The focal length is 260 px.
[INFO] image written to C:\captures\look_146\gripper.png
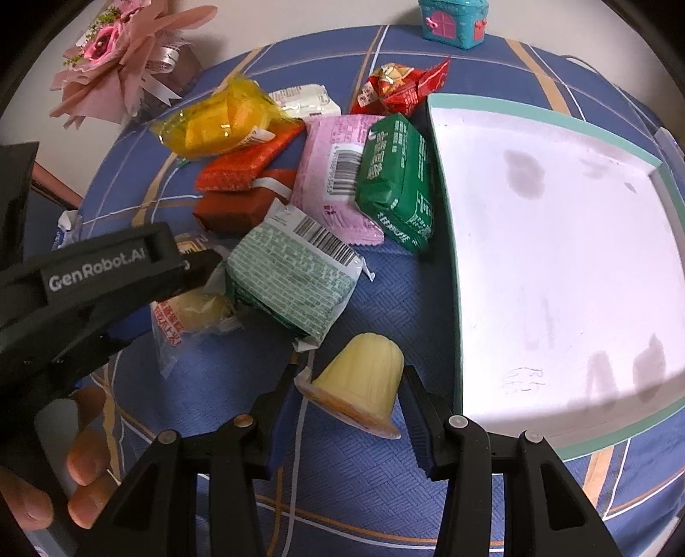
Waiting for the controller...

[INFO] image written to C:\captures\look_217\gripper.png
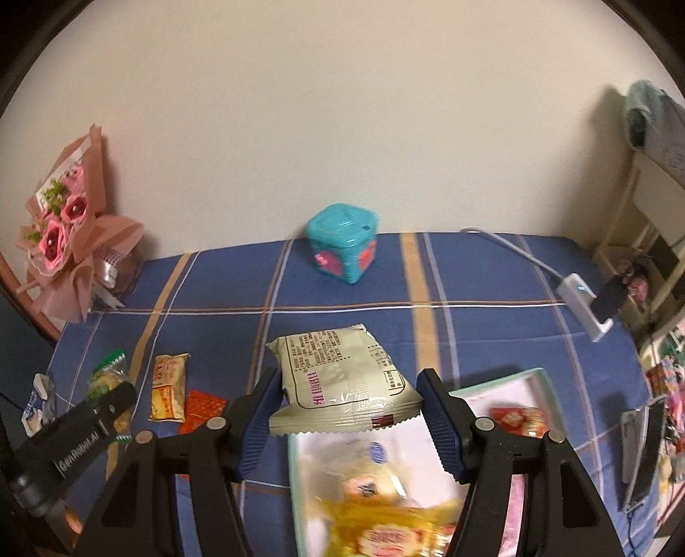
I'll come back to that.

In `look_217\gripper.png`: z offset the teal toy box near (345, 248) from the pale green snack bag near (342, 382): 21.9 cm.
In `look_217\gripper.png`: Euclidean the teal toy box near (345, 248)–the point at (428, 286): 13.0 cm.
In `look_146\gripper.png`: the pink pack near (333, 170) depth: 13.4 cm.
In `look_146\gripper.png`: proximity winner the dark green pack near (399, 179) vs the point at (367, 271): The dark green pack near (399, 179).
